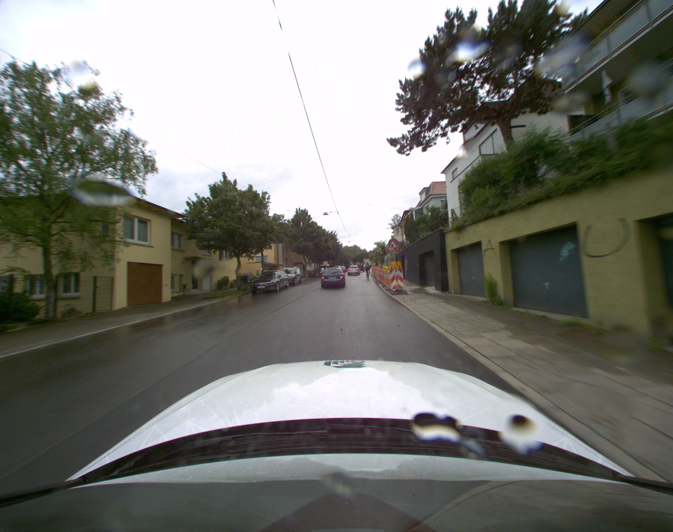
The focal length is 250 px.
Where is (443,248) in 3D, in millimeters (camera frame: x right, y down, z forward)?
(4999, -761, 12348)

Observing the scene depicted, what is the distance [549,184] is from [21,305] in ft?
57.0

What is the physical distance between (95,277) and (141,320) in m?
6.96

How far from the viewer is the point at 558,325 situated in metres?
5.42

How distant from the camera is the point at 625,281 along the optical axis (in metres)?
4.55

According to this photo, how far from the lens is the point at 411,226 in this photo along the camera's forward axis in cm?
3295

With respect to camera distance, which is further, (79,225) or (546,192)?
(79,225)

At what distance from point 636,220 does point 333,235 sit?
2283 inches

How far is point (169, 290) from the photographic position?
15.9 m

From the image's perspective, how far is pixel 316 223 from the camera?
155 ft

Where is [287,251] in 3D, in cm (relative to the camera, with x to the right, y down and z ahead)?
(-899, -212, 4213)

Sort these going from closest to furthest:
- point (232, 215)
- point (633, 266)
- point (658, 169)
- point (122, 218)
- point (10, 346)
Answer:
point (658, 169)
point (633, 266)
point (10, 346)
point (122, 218)
point (232, 215)

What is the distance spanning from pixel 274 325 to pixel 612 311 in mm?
7145

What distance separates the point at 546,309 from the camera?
6.81 meters

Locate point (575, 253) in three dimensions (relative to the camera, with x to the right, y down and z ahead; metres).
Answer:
(5.28, -0.25, 5.68)

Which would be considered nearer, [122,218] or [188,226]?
[122,218]

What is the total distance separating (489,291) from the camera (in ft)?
28.9

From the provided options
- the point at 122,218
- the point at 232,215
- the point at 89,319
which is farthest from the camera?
the point at 232,215

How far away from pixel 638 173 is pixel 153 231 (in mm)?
19394

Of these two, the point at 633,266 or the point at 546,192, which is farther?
the point at 546,192

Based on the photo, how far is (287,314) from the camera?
8.11 meters

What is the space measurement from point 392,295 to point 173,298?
47.8 feet

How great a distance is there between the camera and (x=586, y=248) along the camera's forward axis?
522 centimetres
